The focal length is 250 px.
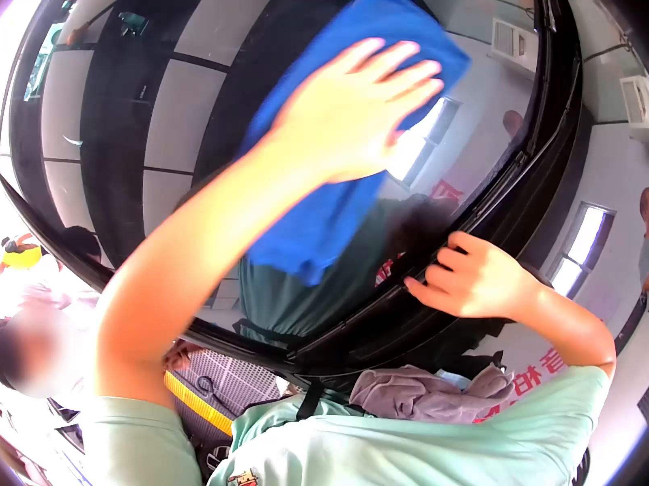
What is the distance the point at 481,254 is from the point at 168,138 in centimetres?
146.0

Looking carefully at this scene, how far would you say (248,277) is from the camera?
0.525m

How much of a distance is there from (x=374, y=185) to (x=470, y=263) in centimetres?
13.3

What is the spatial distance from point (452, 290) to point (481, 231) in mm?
153

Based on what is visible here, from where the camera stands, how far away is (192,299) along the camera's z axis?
0.599ft

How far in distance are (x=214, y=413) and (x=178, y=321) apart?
276.0cm

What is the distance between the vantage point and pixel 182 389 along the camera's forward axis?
2.097 meters

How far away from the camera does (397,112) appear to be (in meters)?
0.198

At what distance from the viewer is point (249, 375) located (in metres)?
1.859

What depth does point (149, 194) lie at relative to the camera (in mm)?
1121

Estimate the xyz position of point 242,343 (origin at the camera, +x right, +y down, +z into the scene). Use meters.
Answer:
(-0.136, 0.169, 0.377)

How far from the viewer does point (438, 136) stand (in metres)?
1.488

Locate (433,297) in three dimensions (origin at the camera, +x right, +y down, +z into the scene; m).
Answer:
(0.121, 0.060, 0.253)

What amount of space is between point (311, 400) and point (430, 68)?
60.5cm

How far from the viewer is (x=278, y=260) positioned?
0.275 m

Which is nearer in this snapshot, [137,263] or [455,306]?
[137,263]

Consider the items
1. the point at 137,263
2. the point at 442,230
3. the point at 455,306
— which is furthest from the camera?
the point at 442,230

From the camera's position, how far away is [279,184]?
188 millimetres

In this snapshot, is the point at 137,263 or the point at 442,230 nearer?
the point at 137,263

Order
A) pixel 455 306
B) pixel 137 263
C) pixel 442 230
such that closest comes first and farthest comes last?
pixel 137 263
pixel 455 306
pixel 442 230

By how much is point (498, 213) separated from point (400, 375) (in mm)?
297

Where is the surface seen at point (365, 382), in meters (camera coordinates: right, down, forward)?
(0.075, 0.249, 0.389)
